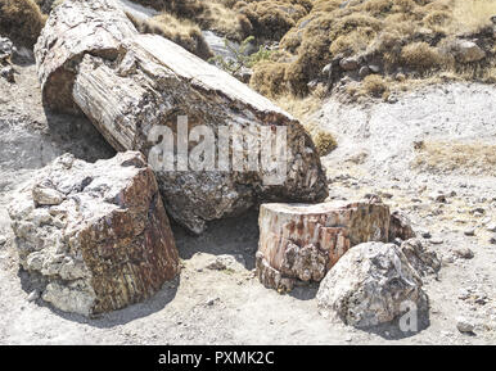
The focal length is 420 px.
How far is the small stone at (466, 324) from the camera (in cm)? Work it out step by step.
Edges: (456, 325), (474, 325)
Actual span ≈ 15.8 cm
Apparent span = 474 − 456 = 18 px
Depth = focal length × actual span ÷ apparent span = 420 × 15.8 ÷ 18 = 368.7 cm
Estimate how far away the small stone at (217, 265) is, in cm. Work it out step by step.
Edges: (206, 265), (226, 267)
Actual span ≈ 25.8 cm
Apparent span = √((226 − 206)² + (267 − 265)²) = 20 px
Depth = focal length × actual span ÷ apparent span = 420 × 25.8 ÷ 20 = 541.8 cm
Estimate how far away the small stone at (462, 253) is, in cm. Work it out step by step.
Edges: (454, 253), (474, 253)
Actual span ≈ 23.6 cm
Apparent span = 474 − 454 = 20 px
Depth = focal length × actual span ÷ apparent span = 420 × 23.6 ÷ 20 = 495.6 cm
